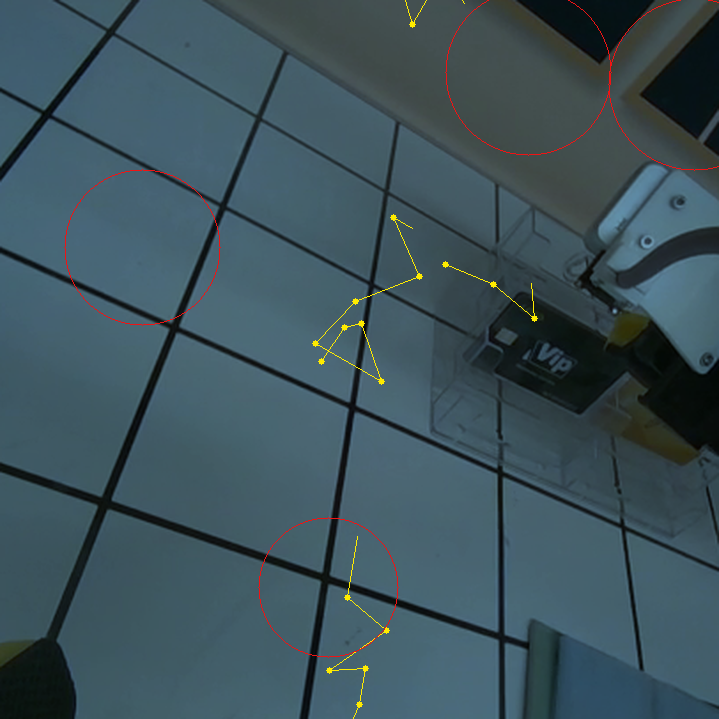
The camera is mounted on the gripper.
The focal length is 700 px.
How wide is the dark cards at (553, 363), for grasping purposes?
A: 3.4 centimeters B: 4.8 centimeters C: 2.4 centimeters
B
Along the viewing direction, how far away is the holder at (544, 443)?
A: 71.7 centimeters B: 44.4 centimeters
B
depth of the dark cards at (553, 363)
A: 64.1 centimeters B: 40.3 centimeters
B
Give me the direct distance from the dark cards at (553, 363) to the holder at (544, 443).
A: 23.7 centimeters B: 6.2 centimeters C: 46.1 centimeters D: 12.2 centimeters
B
